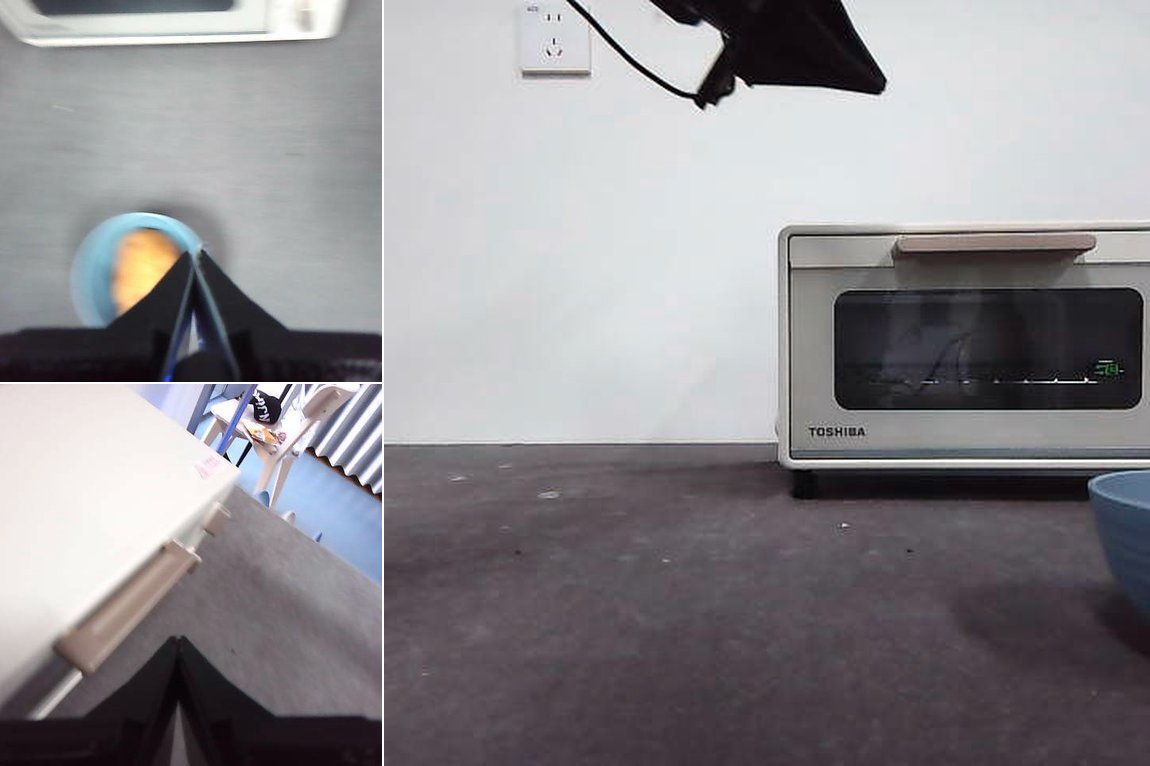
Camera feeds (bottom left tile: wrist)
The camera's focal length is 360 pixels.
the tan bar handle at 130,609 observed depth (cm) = 25.3
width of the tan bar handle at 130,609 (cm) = 2.7
